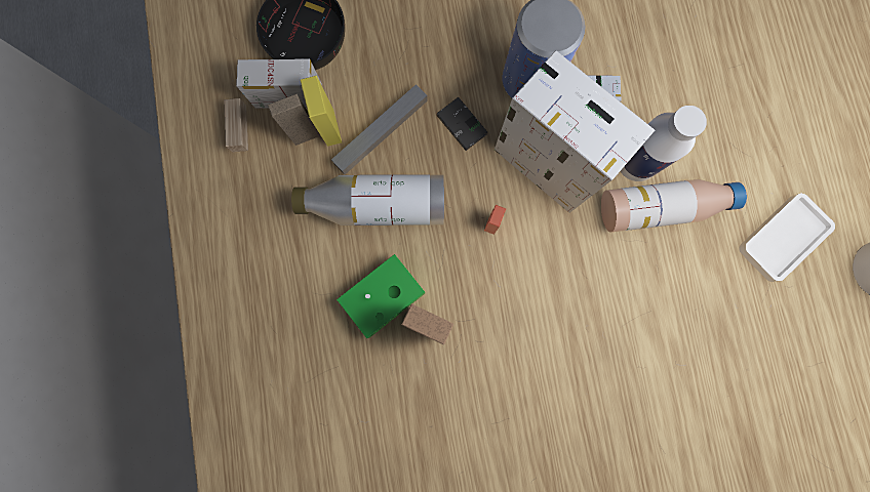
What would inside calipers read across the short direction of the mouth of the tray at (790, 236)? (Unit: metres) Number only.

0.046

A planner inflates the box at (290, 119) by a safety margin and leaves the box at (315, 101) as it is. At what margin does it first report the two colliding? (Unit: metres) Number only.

0.005

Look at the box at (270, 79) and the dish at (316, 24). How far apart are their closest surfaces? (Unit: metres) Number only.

0.009

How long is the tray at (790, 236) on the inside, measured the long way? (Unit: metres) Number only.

0.087

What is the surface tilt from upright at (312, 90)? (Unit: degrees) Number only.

90

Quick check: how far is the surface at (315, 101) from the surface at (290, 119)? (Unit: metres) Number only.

0.039

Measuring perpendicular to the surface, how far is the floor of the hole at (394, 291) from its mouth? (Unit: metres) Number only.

0.012

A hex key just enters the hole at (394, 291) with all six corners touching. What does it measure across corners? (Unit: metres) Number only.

0.014

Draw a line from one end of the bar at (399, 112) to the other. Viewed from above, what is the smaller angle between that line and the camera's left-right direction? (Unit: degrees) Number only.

43

